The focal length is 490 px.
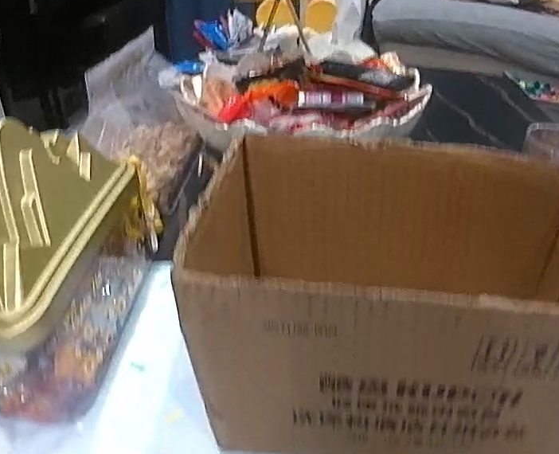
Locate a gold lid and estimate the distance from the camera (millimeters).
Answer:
(32, 257), 293 millimeters

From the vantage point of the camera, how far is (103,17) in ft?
5.760

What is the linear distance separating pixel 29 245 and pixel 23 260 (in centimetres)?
1.2

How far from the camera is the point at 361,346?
0.689ft

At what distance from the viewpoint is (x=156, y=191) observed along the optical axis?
1.798 feet

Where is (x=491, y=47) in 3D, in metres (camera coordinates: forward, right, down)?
(1.678, 0.764, -0.733)

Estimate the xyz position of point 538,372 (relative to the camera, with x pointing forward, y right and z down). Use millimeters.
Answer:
(200, 122, 64)

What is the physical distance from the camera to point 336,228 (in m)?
0.351

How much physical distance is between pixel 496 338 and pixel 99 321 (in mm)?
284

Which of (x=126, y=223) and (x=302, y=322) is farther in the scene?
(x=126, y=223)

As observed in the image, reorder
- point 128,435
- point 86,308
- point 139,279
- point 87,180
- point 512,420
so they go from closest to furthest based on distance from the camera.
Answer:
point 512,420, point 128,435, point 86,308, point 87,180, point 139,279

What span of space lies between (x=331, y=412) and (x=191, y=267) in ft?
0.350

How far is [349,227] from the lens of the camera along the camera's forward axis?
349mm

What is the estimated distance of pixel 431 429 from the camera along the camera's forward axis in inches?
9.49

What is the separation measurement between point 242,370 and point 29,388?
180 mm

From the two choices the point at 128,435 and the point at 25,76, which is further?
the point at 25,76

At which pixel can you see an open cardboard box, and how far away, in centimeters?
[422,321], 19.5 centimeters

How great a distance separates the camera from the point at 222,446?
0.289 meters

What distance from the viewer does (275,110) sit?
1.643 feet
